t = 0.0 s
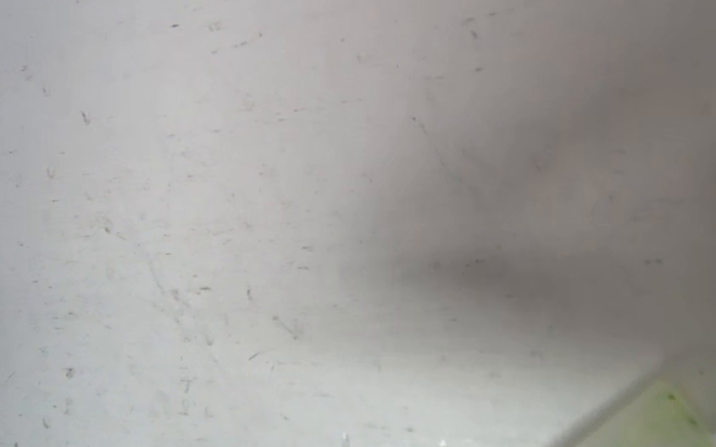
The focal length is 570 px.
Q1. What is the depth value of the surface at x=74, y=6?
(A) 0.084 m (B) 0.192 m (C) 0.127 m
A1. (B) 0.192 m

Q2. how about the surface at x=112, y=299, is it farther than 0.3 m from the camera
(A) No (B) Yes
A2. (A) No

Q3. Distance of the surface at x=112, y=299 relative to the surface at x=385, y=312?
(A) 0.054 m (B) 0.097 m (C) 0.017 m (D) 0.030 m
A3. (B) 0.097 m

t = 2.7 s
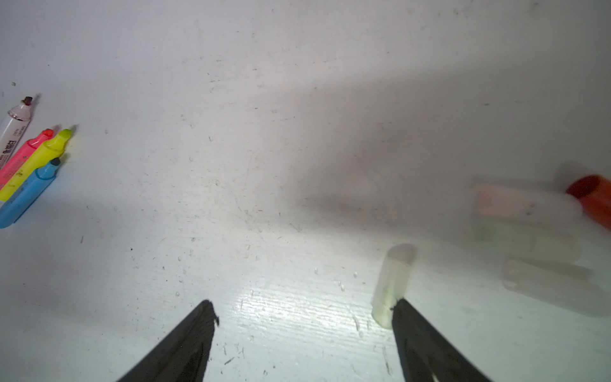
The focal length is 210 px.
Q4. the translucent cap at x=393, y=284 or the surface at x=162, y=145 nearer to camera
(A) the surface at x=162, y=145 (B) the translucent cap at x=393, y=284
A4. (B) the translucent cap at x=393, y=284

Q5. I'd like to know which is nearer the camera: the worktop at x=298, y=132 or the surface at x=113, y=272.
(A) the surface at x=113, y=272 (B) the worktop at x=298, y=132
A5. (B) the worktop at x=298, y=132

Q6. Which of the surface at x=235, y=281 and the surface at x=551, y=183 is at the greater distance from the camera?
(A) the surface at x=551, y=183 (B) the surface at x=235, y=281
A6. (B) the surface at x=235, y=281

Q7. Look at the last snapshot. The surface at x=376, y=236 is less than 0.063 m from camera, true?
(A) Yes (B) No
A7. (B) No

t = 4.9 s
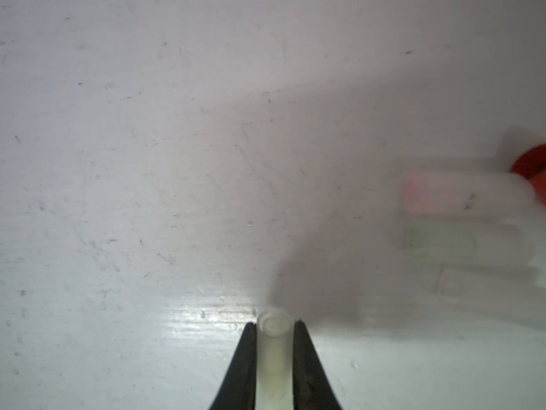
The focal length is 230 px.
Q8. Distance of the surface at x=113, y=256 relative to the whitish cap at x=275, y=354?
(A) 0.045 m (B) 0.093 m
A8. (B) 0.093 m

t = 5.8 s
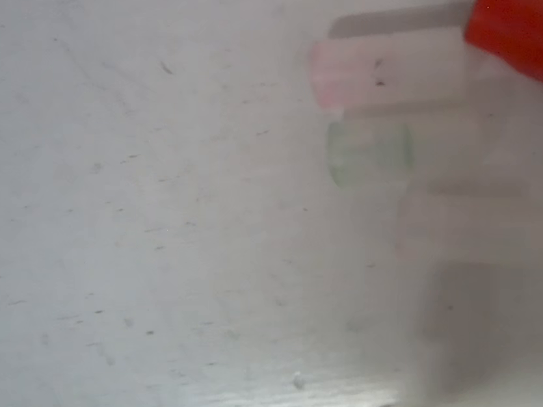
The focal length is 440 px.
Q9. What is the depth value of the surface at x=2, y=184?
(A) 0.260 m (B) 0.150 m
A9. (B) 0.150 m

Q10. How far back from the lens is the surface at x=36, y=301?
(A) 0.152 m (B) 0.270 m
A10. (A) 0.152 m

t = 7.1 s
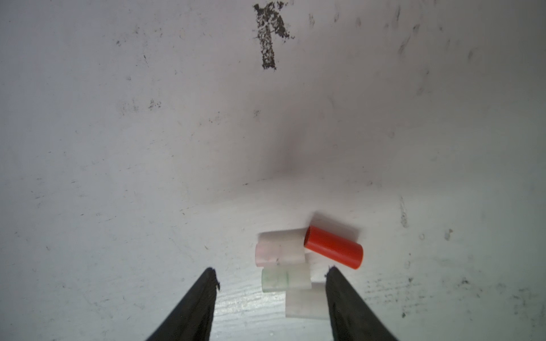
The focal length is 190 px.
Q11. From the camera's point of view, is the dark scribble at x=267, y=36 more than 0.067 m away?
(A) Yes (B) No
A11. (A) Yes

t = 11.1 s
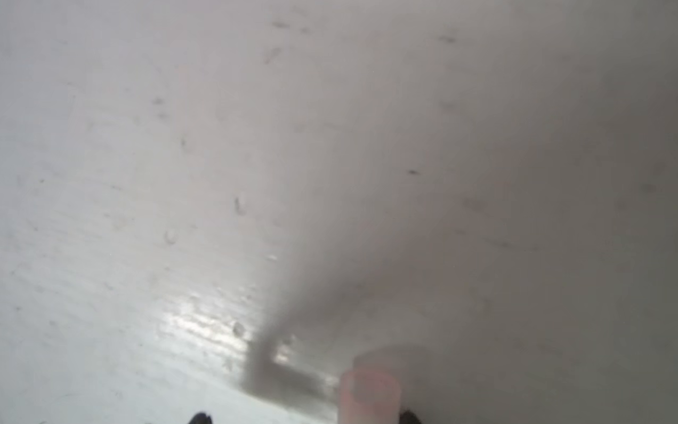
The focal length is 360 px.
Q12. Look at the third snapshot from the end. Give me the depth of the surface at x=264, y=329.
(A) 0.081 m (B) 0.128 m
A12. (B) 0.128 m

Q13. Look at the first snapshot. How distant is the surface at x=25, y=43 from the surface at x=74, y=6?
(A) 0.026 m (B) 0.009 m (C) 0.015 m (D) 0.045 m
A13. (A) 0.026 m

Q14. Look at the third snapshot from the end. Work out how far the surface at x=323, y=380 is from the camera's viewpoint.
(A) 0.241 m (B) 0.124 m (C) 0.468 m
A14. (B) 0.124 m

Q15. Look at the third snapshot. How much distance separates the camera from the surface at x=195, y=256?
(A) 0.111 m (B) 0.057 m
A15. (A) 0.111 m

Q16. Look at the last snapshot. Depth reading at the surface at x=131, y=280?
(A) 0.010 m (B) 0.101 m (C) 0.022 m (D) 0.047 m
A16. (B) 0.101 m

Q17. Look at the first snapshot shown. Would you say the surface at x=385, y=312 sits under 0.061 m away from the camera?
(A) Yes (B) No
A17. (B) No

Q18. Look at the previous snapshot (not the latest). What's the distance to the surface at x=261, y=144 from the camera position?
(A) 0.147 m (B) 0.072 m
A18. (A) 0.147 m

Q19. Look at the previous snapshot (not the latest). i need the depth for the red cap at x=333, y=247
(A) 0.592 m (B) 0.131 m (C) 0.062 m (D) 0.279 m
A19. (B) 0.131 m

